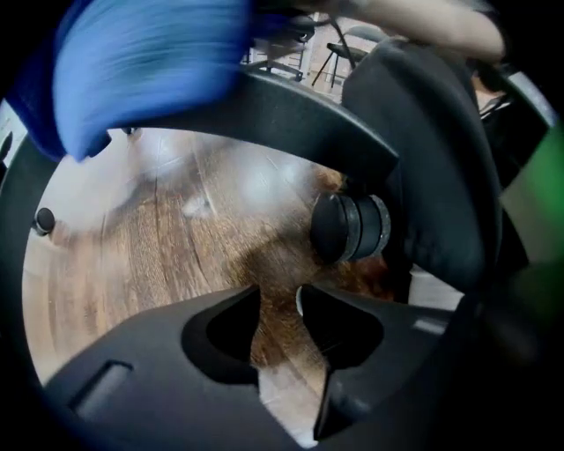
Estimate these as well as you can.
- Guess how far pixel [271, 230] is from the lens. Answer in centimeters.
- Pixel [271, 230] sits about 13.5 cm away.
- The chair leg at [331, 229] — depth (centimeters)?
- Estimated at 10.5 cm.
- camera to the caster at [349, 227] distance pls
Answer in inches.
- Around 3.6 in.
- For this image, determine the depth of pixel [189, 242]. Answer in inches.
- It's 4.6 in away.
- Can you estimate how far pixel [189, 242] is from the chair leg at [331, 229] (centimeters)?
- roughly 13.3 cm
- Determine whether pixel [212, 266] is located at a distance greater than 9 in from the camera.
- No
